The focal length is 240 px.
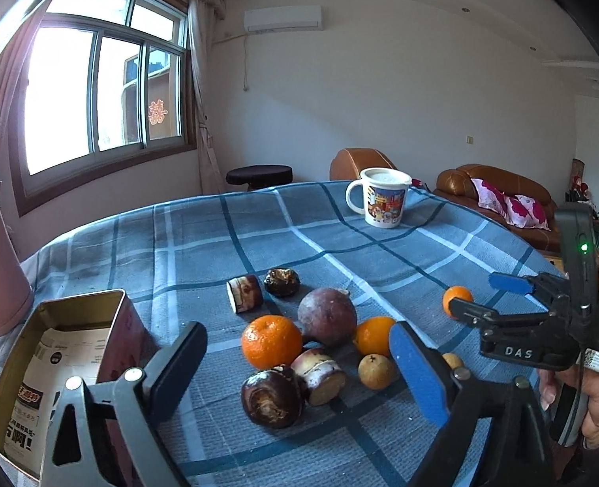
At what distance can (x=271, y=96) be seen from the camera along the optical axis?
213.7cm

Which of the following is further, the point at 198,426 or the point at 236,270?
the point at 236,270

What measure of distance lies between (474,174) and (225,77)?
9.240 ft

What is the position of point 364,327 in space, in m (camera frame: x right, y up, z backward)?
(0.052, -0.066, -0.180)

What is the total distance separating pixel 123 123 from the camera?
1199 mm

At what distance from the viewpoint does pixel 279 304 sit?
25.0 centimetres

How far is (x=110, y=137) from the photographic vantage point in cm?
110.4

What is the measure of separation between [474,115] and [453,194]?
3.704 feet

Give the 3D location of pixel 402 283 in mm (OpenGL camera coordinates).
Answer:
(128, -49, -278)

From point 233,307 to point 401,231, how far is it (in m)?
0.33

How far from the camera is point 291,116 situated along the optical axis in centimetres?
222.2

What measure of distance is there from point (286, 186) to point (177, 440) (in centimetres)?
44.7

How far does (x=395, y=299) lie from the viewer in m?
0.25

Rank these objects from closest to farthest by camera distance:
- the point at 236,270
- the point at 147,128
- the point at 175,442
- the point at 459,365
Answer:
the point at 175,442 < the point at 459,365 < the point at 236,270 < the point at 147,128

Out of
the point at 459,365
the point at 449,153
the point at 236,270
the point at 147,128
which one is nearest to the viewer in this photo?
the point at 459,365

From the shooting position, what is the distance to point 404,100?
202.8 centimetres

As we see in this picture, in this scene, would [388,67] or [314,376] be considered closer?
[314,376]

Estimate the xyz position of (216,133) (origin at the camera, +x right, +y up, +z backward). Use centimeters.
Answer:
(-88.7, 119.6, -231.2)

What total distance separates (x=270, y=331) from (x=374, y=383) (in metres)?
0.09

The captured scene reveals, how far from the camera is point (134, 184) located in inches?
51.55

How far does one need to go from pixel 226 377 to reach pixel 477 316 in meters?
0.21

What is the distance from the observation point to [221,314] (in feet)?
0.76

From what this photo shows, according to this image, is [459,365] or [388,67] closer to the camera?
[459,365]
